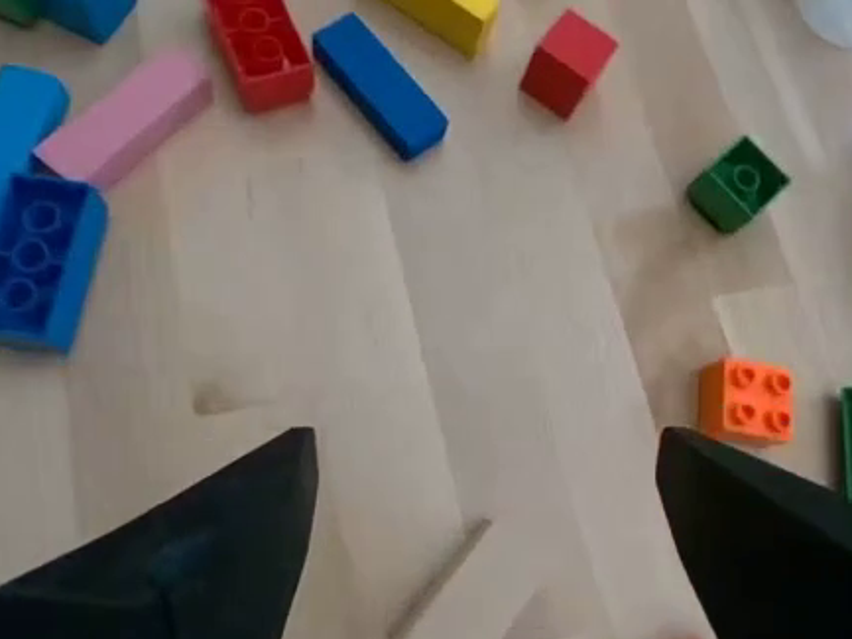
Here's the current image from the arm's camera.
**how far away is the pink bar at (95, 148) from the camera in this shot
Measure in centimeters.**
25.9

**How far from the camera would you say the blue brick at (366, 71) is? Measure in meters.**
0.288

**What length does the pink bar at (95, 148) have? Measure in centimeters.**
7.5

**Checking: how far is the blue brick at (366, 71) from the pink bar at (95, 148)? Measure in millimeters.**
120

